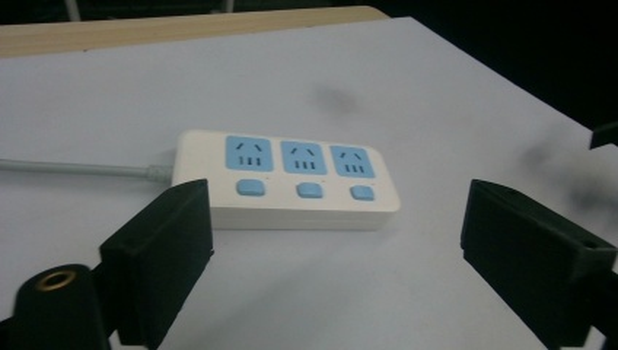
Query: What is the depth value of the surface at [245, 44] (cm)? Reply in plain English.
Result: Looks like 39.3 cm.
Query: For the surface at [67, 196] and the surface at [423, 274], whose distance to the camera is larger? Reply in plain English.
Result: It's the surface at [423, 274].
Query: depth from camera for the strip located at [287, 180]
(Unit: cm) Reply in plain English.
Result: I'd say 22.9 cm.
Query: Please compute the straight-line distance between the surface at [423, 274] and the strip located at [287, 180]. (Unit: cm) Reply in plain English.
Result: Straight line: 12.8 cm.
